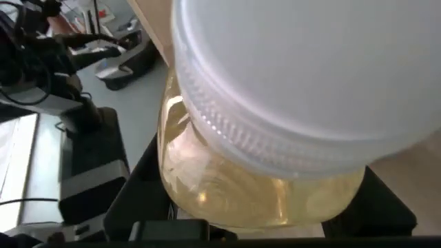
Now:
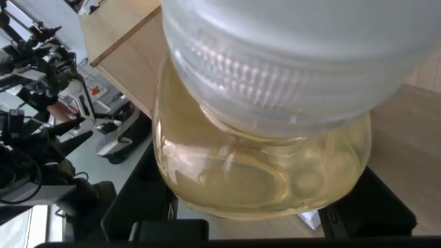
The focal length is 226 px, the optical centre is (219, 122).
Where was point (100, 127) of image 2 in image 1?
[103, 49]
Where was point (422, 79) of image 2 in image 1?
out of view
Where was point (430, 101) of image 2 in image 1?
out of view
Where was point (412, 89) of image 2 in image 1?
out of view
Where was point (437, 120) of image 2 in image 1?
out of view
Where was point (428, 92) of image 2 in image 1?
out of view
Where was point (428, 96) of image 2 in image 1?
out of view
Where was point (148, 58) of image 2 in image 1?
out of view
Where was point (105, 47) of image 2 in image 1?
out of view
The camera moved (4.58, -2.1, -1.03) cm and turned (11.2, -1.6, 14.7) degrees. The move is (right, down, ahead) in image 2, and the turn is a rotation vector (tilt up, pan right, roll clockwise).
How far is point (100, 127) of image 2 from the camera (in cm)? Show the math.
Same point in image 1: (103, 49)
Lens distortion: small
Without the rotation = (103, 49) rotated by (-11.2, 1.6, -14.7) degrees = (106, 125)
Disparity in x = 106 - 100 = 6 px, too small to triangulate
Estimated depth ≈ 187.4 cm
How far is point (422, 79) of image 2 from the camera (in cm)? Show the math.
Same point in image 1: out of view, so can't triangulate
Estimated depth ≈ 41.5 cm
